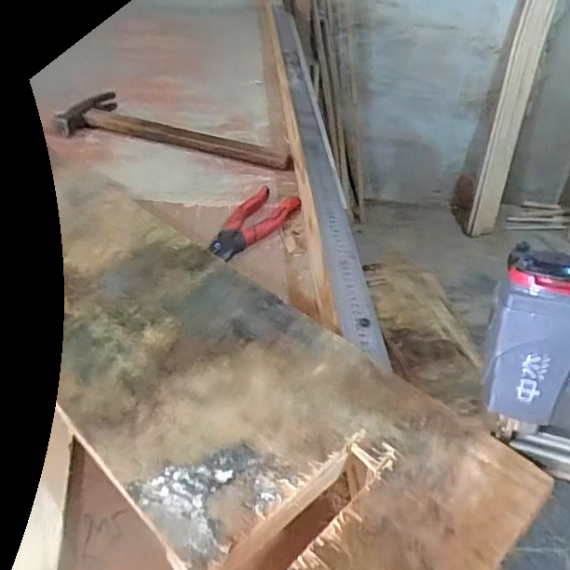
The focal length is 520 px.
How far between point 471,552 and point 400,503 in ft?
0.147

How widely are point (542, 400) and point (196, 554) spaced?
227 millimetres

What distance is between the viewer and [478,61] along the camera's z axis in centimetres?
189.1

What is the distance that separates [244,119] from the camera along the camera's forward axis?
3.195ft

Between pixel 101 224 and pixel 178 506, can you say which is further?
pixel 101 224

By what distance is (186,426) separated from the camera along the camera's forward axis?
36.8 centimetres

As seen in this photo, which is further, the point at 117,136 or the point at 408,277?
the point at 408,277

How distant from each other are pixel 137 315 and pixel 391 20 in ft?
5.979

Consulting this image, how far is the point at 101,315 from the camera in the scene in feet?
1.524

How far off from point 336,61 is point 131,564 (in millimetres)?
2017

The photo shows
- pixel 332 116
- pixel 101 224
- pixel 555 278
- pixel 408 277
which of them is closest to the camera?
pixel 555 278

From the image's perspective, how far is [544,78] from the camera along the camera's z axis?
1.937m

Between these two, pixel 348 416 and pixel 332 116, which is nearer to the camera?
pixel 348 416

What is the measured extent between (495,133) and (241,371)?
6.411 ft

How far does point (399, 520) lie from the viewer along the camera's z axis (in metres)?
0.303

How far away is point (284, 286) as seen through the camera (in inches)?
23.47

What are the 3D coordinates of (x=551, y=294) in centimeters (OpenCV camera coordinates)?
(15.5, 0.6, 30.4)

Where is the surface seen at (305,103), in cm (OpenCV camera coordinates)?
(3.8, -32.6, 93.9)

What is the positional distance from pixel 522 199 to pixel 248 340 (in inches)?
83.93

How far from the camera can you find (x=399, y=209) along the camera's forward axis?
2.272 m

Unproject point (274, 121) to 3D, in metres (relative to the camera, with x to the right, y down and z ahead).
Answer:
(-0.020, -0.302, 0.964)

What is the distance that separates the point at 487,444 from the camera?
34.8cm

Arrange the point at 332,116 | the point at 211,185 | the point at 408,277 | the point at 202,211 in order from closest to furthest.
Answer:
the point at 202,211
the point at 211,185
the point at 408,277
the point at 332,116
